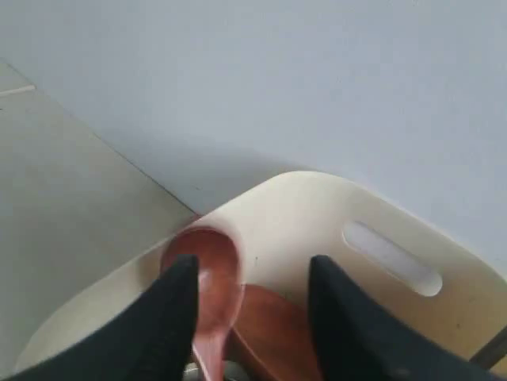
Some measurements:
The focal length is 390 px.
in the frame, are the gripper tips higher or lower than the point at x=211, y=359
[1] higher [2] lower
1

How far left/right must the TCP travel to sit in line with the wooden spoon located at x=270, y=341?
right: 14 millimetres

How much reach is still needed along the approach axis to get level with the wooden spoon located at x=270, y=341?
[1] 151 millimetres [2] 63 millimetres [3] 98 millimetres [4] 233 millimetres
3

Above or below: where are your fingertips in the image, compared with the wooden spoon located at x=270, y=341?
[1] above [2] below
1

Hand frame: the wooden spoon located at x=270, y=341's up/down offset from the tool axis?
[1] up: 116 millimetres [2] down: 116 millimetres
2

